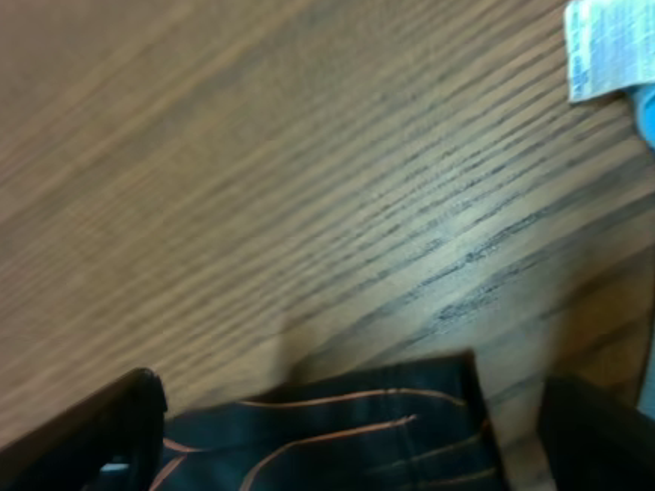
Question: Quick one: depth of the patterned fabric at x=378, y=429? Answer in mm. Roughly is fine.
Answer: 125 mm

Question: Sideways and up-down adjustment to point the claw at the patterned fabric at x=378, y=429? Answer in mm. Roughly is fine.
Answer: Right by 7 mm, down by 31 mm

